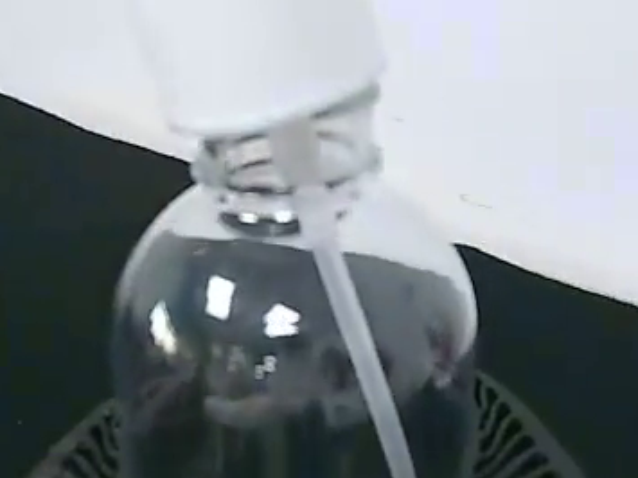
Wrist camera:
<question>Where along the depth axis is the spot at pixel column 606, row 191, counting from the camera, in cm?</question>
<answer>around 26.8 centimetres</answer>
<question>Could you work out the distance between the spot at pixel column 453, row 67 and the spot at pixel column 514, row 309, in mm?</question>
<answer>around 87 millimetres</answer>
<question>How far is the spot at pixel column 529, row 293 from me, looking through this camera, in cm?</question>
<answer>around 26.3 centimetres</answer>
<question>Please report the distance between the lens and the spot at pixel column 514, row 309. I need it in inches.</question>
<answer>around 10.1 inches</answer>
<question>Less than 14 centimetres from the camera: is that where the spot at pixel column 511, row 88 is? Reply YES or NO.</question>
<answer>NO</answer>
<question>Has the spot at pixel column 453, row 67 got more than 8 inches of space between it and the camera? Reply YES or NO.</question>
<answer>YES</answer>
